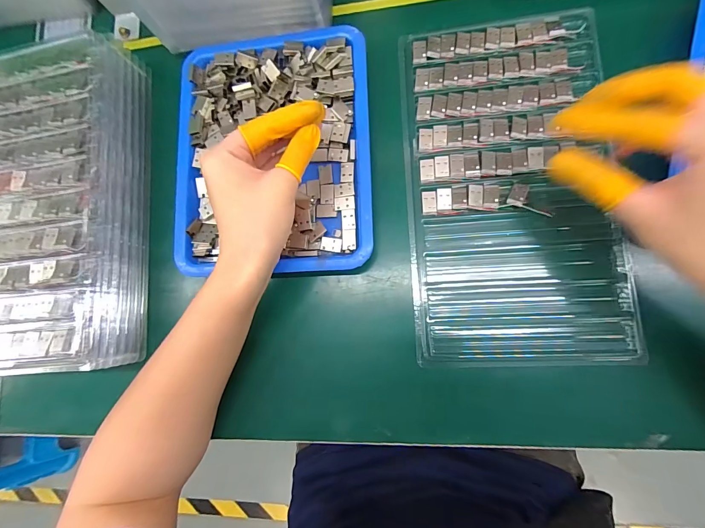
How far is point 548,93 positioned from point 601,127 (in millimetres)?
98

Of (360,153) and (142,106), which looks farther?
(142,106)

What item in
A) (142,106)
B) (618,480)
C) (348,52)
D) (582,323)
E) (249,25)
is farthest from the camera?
(618,480)

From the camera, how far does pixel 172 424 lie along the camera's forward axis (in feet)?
0.84

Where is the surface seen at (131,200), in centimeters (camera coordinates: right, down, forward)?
(-20.4, -5.8, 31.4)

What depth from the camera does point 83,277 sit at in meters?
0.28

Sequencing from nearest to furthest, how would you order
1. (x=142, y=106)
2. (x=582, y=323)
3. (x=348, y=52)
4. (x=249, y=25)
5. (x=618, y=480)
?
(x=582, y=323), (x=348, y=52), (x=142, y=106), (x=249, y=25), (x=618, y=480)

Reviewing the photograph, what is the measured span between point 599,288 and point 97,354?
397 millimetres

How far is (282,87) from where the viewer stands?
0.991 ft

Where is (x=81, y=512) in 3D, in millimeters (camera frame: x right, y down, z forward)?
(-194, 178, 244)

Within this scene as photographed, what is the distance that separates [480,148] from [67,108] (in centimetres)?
35.8

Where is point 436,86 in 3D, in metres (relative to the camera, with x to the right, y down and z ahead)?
(0.073, -0.154, 0.296)

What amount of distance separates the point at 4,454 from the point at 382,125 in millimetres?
1763

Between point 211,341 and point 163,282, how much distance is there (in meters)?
0.14

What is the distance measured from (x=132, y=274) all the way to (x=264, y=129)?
0.611 ft

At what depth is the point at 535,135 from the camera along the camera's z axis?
27.7 cm

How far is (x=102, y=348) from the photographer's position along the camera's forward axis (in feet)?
0.91

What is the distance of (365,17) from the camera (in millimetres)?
321

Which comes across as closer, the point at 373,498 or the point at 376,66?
the point at 376,66

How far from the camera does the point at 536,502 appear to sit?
0.37 m

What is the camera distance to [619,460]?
0.93 meters

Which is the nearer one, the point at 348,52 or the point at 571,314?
the point at 571,314

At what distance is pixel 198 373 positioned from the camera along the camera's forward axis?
0.831ft
